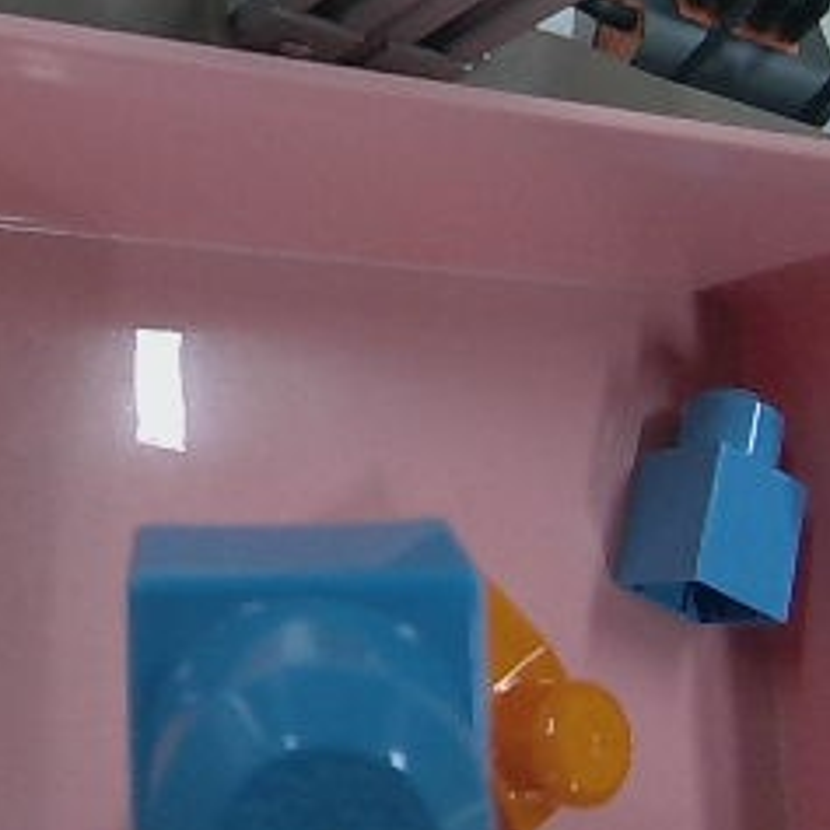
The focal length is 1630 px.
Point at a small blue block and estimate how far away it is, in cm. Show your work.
Location: (712, 534)
Edges: (698, 621), (733, 389)
Span in the image = √((733 − 698)² + (621 − 389)²) = 235 px
Real span ≈ 6.4 cm
Distance from the camera = focal length × real span / span in the image = 1630 × 6.4 / 235 = 44.4 cm
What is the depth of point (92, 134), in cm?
33.7
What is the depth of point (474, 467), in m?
0.428
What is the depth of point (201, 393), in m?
0.399
